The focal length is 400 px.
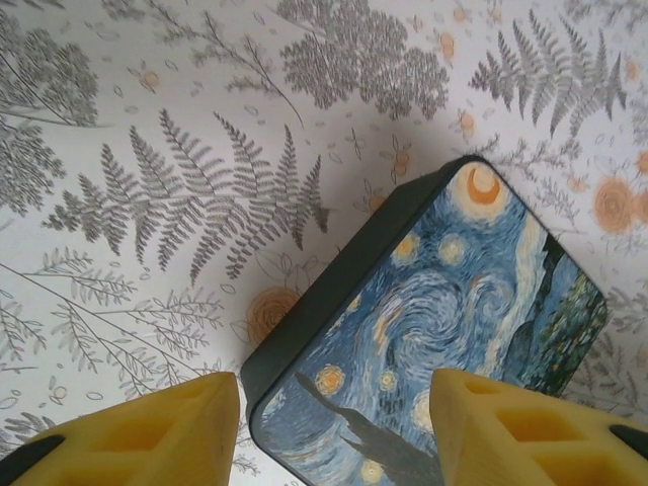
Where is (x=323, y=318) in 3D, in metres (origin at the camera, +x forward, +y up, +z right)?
(0.179, -0.034, -0.002)

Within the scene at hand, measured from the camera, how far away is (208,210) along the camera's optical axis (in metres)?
0.233

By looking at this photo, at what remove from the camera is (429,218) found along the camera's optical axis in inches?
7.46

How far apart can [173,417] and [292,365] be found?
0.330ft

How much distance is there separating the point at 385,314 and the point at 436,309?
2.7 cm

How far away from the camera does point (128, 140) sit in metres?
0.223

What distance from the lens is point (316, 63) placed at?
257 mm

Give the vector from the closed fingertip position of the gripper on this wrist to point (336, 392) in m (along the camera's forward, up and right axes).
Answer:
(0.079, -0.031, 0.002)

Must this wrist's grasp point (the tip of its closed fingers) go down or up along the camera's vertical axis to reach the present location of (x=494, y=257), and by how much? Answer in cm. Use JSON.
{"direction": "up", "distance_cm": 2.7}

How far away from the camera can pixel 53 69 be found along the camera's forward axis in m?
0.214

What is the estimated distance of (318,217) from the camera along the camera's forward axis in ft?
0.828

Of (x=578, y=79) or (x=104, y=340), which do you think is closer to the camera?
(x=104, y=340)

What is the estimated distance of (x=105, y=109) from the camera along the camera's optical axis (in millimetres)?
220

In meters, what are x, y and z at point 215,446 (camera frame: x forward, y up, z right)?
(0.077, -0.040, -0.022)

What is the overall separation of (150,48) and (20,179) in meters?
0.102

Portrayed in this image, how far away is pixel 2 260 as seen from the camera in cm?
20.3

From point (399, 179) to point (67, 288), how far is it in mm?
210

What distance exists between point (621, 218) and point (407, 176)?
0.659ft

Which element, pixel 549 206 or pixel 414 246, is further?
pixel 549 206

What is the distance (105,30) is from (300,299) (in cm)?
19.2

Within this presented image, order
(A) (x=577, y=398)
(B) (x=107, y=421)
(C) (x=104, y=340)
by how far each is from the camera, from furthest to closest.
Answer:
(A) (x=577, y=398)
(C) (x=104, y=340)
(B) (x=107, y=421)

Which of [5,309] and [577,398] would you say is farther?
[577,398]

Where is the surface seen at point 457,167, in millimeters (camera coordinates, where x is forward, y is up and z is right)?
(195, 38, 64)

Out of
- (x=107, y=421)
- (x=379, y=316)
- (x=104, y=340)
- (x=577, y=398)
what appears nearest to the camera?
(x=107, y=421)

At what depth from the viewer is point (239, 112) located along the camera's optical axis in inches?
9.49

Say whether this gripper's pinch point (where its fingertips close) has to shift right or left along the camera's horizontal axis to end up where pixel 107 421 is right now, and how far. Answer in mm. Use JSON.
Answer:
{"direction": "left", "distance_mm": 41}

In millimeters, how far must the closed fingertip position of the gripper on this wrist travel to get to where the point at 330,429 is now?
90
